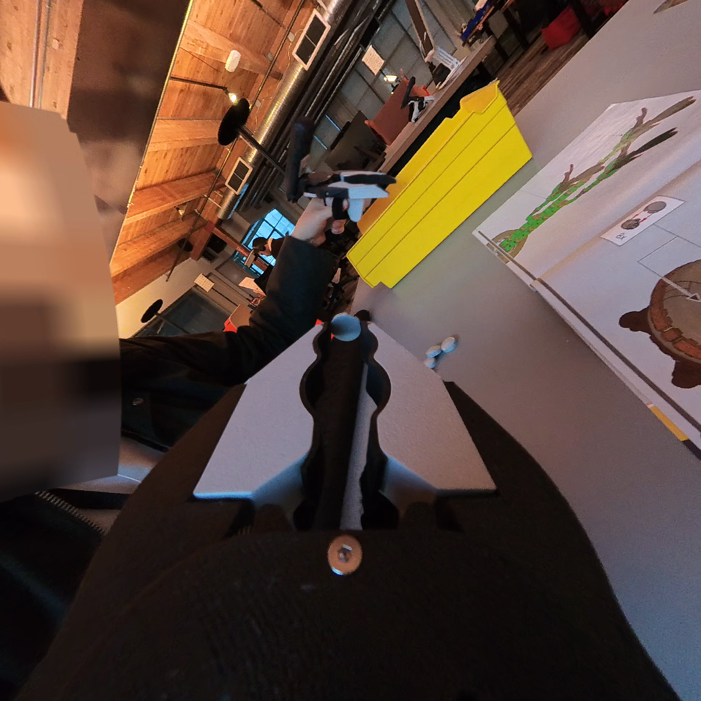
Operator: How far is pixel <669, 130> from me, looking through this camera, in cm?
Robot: around 22.7 cm
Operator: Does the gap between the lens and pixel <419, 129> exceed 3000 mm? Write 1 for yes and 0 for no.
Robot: 0
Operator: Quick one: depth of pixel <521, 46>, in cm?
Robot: around 426.2 cm
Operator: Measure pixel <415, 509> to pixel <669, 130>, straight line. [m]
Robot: around 0.350 m
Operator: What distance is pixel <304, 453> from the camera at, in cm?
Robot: around 7.2 cm
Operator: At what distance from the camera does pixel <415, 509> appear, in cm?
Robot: around 6.0 cm
